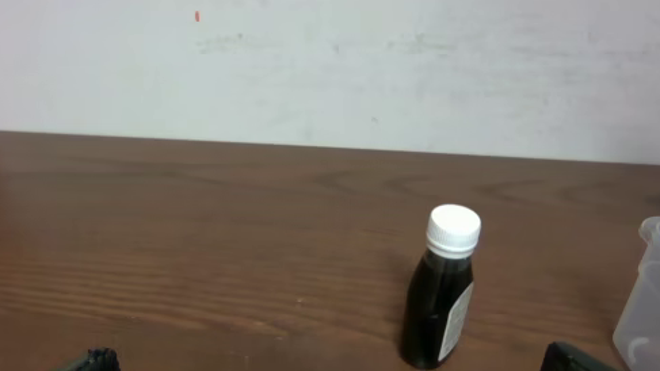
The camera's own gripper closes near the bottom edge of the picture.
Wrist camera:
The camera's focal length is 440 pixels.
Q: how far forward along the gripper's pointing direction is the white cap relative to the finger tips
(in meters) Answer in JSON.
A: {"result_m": 0.157}
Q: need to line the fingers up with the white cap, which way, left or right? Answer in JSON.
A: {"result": "right"}
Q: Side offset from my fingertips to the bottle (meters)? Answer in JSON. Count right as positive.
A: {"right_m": 0.075}
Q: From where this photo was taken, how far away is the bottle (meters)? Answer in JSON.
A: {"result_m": 0.268}
